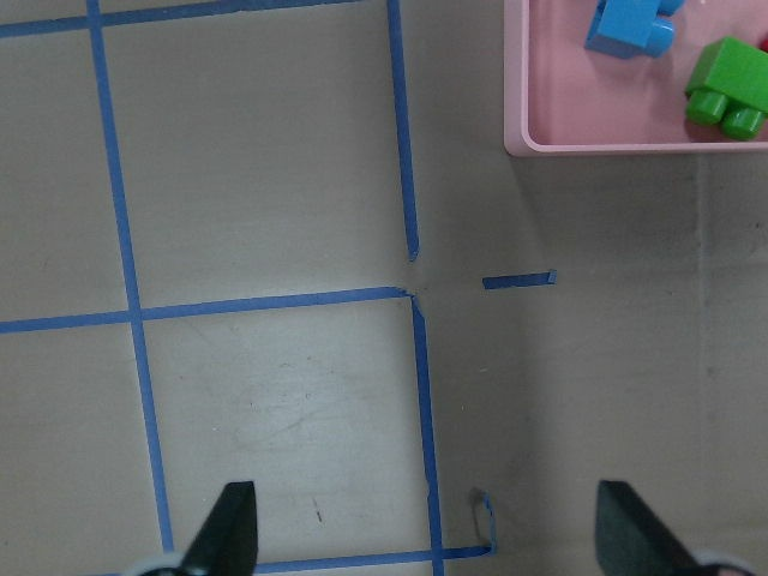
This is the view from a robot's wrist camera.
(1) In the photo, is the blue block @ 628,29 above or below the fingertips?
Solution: Above.
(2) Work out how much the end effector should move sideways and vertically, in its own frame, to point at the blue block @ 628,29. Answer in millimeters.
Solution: Right: 163 mm, then up: 220 mm.
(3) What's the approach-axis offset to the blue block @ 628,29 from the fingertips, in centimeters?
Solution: About 27.7 cm.
